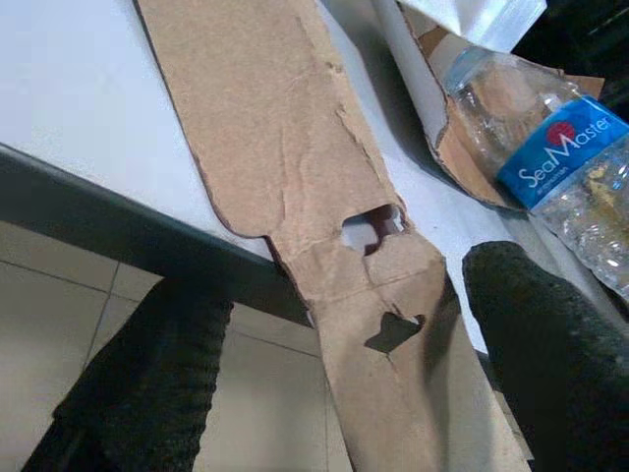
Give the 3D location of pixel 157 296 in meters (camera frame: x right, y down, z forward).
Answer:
(-0.031, 0.012, 0.078)

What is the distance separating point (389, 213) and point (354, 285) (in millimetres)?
28

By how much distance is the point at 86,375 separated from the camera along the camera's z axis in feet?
0.205

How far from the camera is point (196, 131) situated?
0.079m

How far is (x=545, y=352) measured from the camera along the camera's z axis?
67 millimetres

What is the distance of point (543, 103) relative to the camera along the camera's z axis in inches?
6.92

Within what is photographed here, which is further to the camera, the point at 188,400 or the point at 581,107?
the point at 581,107

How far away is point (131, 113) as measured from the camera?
0.071 meters

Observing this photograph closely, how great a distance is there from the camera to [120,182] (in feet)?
0.207

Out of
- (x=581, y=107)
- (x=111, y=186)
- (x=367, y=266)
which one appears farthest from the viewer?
(x=581, y=107)

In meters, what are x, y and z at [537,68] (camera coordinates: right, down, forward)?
(0.104, -0.080, 0.188)

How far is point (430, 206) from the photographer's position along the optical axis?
14.3 cm

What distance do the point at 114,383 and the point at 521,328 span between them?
0.229 feet

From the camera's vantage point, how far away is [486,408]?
0.084m

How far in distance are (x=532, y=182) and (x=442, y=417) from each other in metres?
0.141

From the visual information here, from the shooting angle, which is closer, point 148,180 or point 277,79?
point 148,180

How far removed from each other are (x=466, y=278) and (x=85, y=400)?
8.1 cm

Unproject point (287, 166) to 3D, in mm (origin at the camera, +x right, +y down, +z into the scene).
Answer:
(-6, -15, 87)

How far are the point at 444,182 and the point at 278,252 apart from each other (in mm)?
106

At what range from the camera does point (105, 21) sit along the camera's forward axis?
8.0 centimetres

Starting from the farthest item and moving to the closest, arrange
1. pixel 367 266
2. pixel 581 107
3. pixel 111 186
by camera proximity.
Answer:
pixel 581 107
pixel 367 266
pixel 111 186

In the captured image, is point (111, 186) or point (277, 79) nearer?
point (111, 186)
